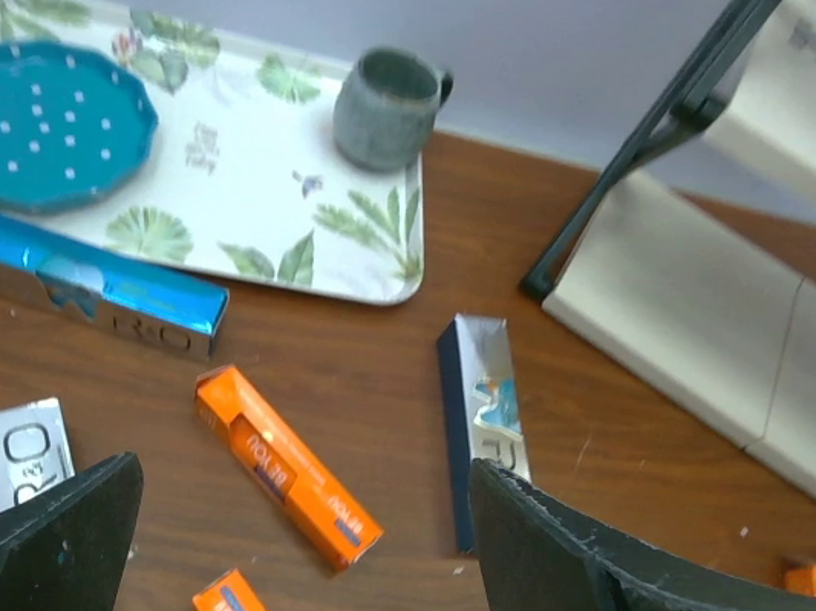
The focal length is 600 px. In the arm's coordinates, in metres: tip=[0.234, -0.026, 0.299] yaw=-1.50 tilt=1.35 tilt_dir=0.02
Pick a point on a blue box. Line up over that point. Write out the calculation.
Blue box: at (484, 429)
Spot straight below the gripper: (227, 607)
Gap right in the picture ~ 0.182 m
Gap up in the picture ~ 0.132 m
Picture right, in the arm's axes = (cos(yaw), sin(yaw)) = (cos(-1.50), sin(-1.50)) = (0.071, -0.997)
Picture up, in the arm's axes = (-sin(yaw), cos(yaw)) = (0.997, 0.071)
Move = gap right * picture right + gap up * picture up = 0.182 * (0.071, -0.997) + 0.132 * (0.997, 0.071) = (0.145, -0.172) m
Target = tip + move = (0.234, -0.026) + (0.145, -0.172) = (0.379, -0.198) m
Length of the move = sqrt(0.145**2 + (-0.172)**2) = 0.225 m
Lined up before moving (within 0.02 m)? 0.225 >= 0.02, so no
